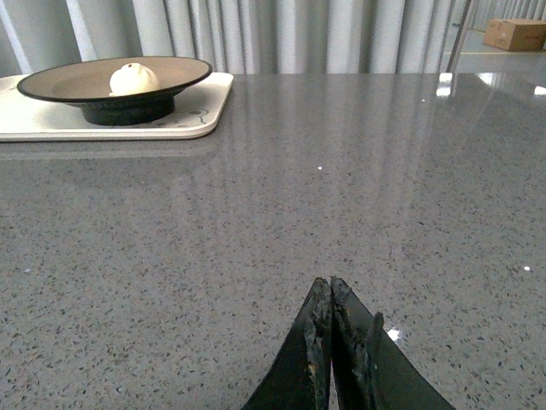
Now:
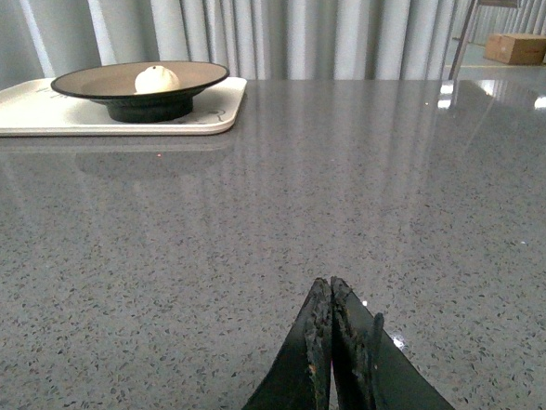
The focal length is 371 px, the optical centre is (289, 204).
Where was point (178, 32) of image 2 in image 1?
[161, 24]
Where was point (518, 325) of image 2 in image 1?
[522, 378]
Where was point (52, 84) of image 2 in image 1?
[18, 85]
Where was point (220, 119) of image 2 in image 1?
[202, 121]
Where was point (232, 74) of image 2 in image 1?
[219, 69]
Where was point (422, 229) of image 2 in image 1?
[415, 250]
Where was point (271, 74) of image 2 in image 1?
[260, 68]
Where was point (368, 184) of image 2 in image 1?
[357, 197]
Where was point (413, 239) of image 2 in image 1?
[405, 265]
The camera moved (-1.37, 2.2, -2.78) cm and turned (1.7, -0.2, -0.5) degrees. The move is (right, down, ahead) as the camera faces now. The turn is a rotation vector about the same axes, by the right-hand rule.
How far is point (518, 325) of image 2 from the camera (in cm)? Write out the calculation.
Same point in image 1: (522, 378)
Lens distortion: small
With the camera's turn undone = (522, 378) rotated by (-1.7, 0.2, 0.5) degrees = (526, 394)
Parallax in y = 394 - 325 = 69 px
Pixels from centre = 394 - 204 = 190 px
Depth = (focal length · move down - pixels from centre · move ahead) / parallax = (371 · 2.2 - 190 · (-2.78)) / 69 = (816.2 - (-528.2)) / 69 = 1344.4 / 69 = 19.5 cm
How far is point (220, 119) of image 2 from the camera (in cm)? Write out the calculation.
Same point in image 1: (202, 121)
Lens distortion: small
With the camera's turn undone = (202, 121) rotated by (-1.7, 0.2, 0.5) degrees = (205, 132)
Parallax in x = 205 - 220 = -15 px
Pixels from centre = 205 - 289 = -84 px
Depth = (focal length · move right - pixels from centre · move ahead) / parallax = (371 · (-1.37) - (-84) · (-2.78)) / (-15) = (-508.27 - 233.52) / (-15) = -741.79 / (-15) = 49.5 cm
